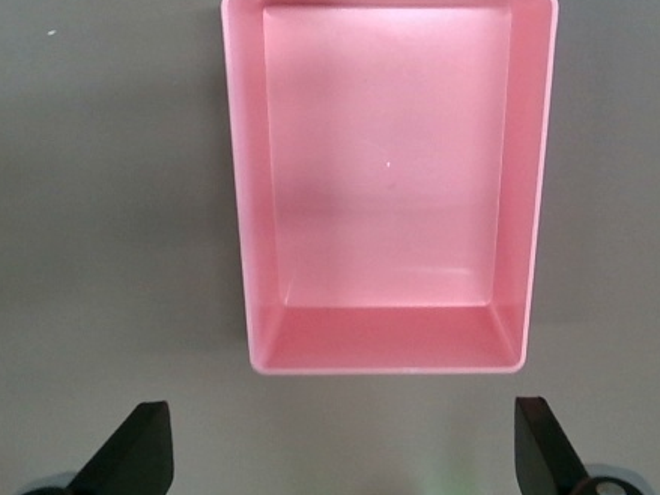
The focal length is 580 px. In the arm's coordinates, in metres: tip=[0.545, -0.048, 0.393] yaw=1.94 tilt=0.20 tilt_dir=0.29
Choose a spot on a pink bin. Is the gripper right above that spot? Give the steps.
Pink bin: at (390, 107)
Going straight down, the gripper lands at: (372, 127)
Gap right in the picture ≈ 0.016 m
Gap up in the picture ≈ 0.019 m
Picture right, in the arm's axes = (cos(yaw), sin(yaw)) = (cos(1.94), sin(1.94)) = (-0.361, 0.933)
Picture up, in the arm's axes = (-sin(yaw), cos(yaw)) = (-0.933, -0.361)
Move = gap right × picture right + gap up × picture up = 0.016 × (-0.361, 0.933) + 0.019 × (-0.933, -0.361) = (-0.024, 0.008) m
Goal = tip + move = (0.545, -0.048) + (-0.024, 0.008) = (0.521, -0.040) m
Length of the move = √((-0.024)² + 0.008²) = 0.025 m
Lined up (within 0.02 m)? 0.025 ≥ 0.02, so no
